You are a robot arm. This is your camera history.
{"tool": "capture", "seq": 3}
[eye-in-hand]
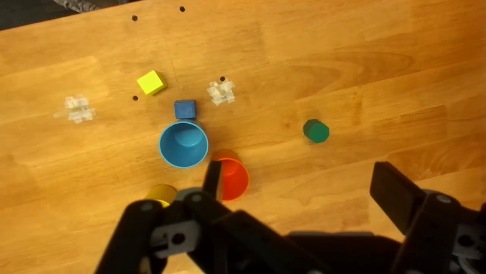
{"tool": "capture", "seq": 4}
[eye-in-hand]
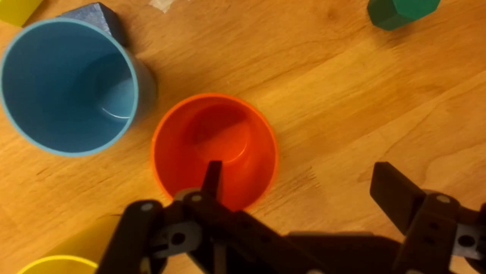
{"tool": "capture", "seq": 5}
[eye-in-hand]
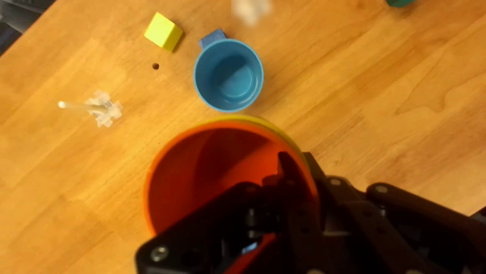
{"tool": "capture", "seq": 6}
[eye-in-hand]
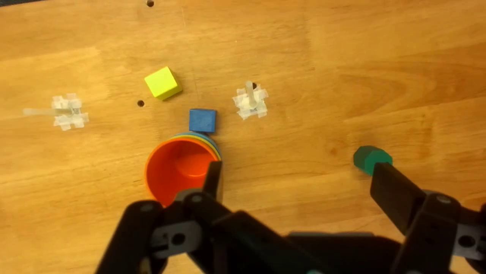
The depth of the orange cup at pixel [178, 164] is 38.2 centimeters.
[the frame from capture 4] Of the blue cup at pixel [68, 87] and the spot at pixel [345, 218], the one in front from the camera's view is the blue cup at pixel [68, 87].
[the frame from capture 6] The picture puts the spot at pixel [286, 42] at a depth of 38.6 centimeters.
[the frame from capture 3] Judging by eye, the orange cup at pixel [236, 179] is 52.6 centimeters from the camera.
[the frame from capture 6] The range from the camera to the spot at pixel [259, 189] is 41.4 centimeters.
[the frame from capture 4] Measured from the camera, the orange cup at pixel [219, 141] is 24.9 centimeters away.
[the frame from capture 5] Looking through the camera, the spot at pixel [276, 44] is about 37.6 centimeters away.
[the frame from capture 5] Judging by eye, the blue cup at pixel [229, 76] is 38.5 centimeters from the camera.
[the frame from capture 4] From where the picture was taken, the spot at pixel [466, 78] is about 25.2 centimeters away.
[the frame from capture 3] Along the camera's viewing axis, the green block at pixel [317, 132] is 50.5 centimeters out.
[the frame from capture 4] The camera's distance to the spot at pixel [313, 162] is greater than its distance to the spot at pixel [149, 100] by 5.6 centimeters.
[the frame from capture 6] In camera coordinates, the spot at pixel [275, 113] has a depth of 40.0 centimeters.
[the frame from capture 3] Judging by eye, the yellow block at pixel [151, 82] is 46.7 centimeters from the camera.
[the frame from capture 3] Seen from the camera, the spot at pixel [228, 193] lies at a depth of 50.8 centimeters.
